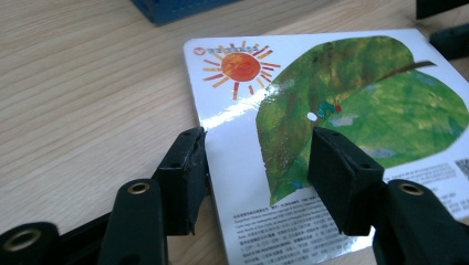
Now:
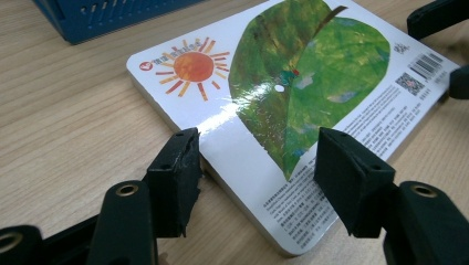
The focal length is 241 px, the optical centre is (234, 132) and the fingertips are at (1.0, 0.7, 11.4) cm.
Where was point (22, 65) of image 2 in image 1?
[112, 45]
